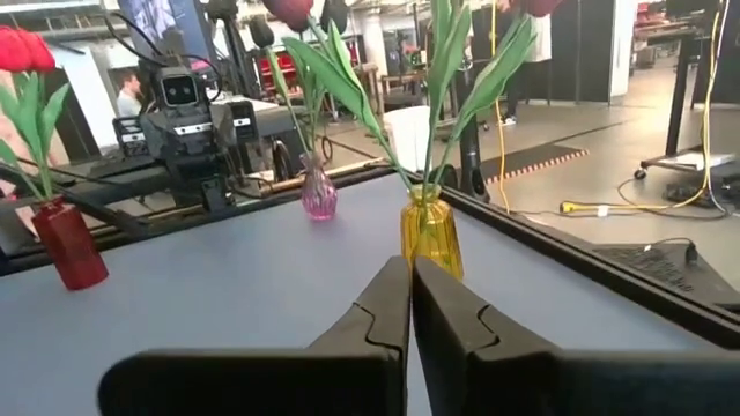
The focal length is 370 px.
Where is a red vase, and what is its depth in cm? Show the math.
Location: (60, 225)
Opposite edges: (48, 202), (90, 286)
Size in the image = sqrt((90 - 48)^2 + (286 - 202)^2) = 94 px
Actual size: about 12.8 cm
Distance = focal length * actual size / size in the image = 370 * 12.8 / 94 = 50.4 cm
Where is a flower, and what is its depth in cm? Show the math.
Location: (27, 57)
Opposite edges: (27, 32), (27, 71)
Size in the image = 71 - 32 = 39 px
Actual size: about 4.3 cm
Distance = focal length * actual size / size in the image = 370 * 4.3 / 39 = 40.8 cm
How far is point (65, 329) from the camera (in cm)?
42.9
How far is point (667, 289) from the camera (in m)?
0.331
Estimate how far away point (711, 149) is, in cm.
277.2
